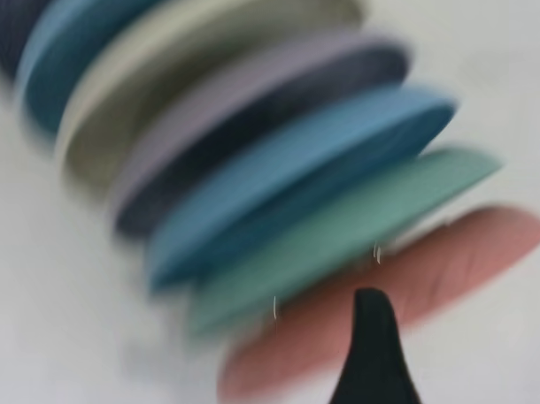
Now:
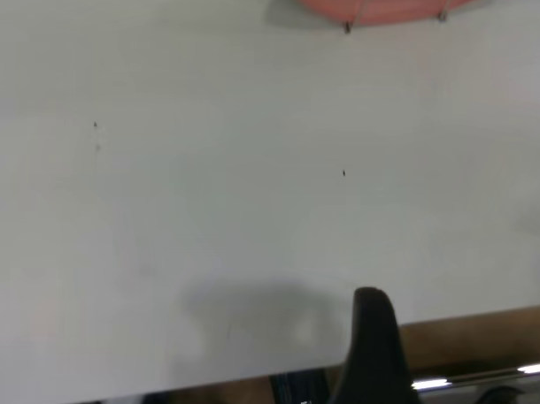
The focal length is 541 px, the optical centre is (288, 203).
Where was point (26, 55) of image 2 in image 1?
out of view
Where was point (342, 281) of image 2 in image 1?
out of view
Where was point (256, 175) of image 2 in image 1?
out of view
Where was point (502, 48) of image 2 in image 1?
[471, 298]
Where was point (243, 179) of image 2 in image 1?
out of view
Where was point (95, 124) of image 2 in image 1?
out of view
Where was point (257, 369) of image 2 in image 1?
out of view
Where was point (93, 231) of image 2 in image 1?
out of view
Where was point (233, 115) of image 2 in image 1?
out of view
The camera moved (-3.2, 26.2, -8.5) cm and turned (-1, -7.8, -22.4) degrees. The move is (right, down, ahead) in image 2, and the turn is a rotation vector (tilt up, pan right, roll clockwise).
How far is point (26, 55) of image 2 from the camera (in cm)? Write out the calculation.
Match in image 1: out of view, so can't triangulate
Depth ≈ 47.7 cm
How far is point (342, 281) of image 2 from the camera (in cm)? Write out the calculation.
Match in image 1: out of view, so can't triangulate
Depth ≈ 45.6 cm
